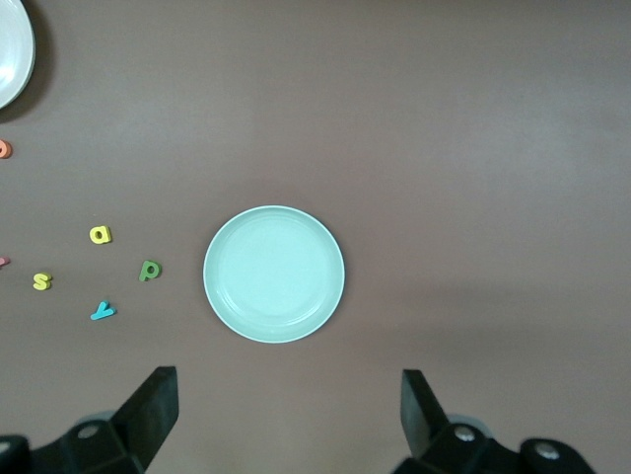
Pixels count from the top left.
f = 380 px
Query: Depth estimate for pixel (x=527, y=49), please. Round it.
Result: 21 inches
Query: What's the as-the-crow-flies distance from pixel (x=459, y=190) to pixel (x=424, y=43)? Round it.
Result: 8 inches
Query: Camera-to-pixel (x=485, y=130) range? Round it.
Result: 21 inches
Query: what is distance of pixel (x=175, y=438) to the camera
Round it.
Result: 23 inches
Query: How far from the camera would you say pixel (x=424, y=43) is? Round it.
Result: 21 inches
